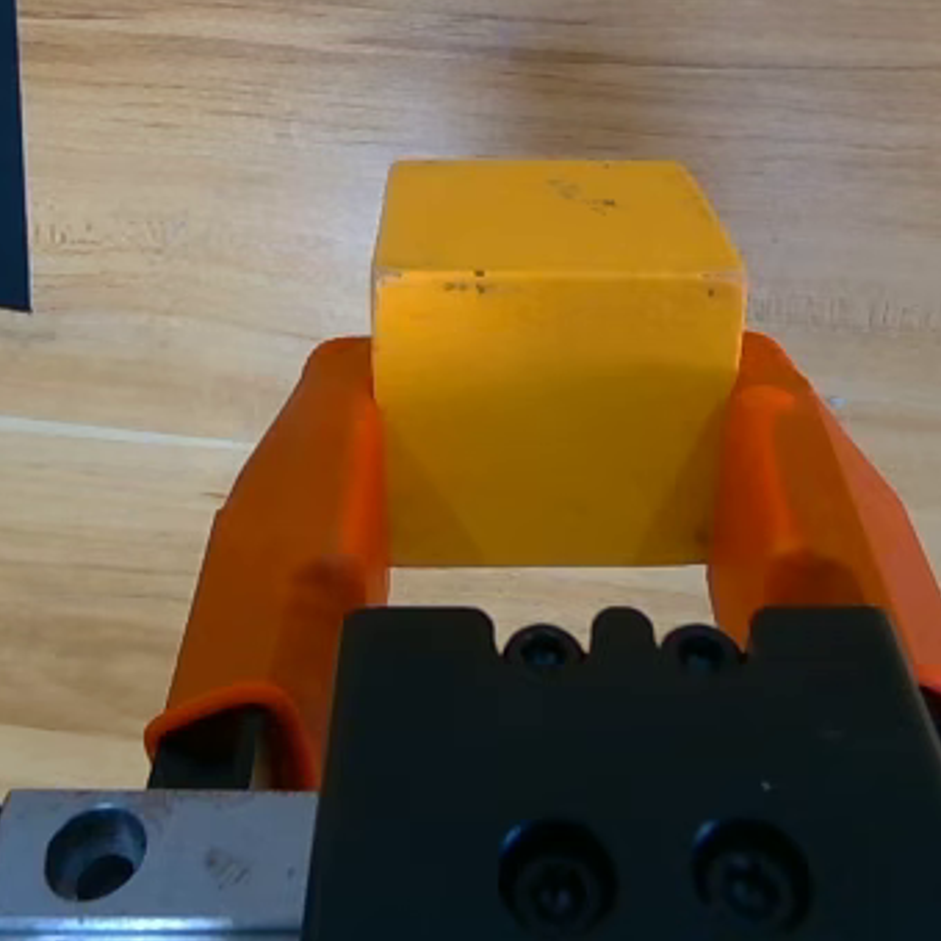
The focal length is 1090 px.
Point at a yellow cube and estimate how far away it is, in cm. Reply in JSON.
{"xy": [557, 300], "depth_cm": 12.0}
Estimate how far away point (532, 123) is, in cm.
23.1
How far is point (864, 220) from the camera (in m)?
0.23
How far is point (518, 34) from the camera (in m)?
0.23
